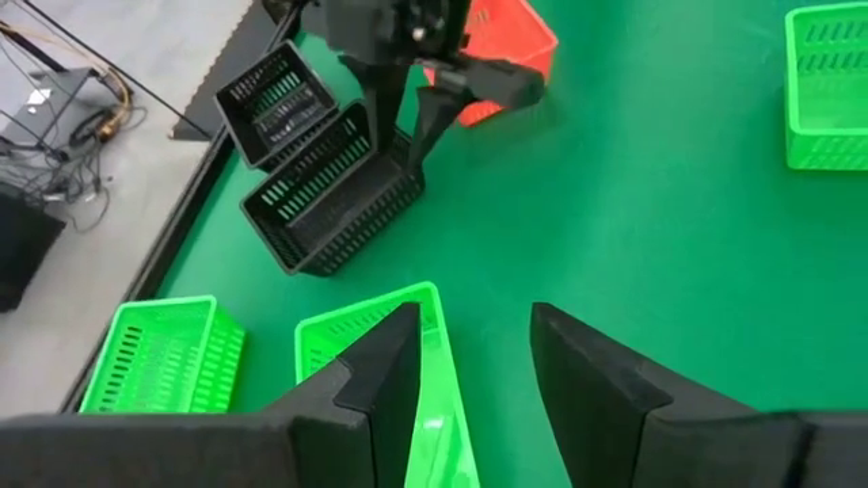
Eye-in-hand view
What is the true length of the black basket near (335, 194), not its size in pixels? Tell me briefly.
Somewhere around 16.3 centimetres.
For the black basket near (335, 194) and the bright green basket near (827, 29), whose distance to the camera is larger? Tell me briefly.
That's the black basket.
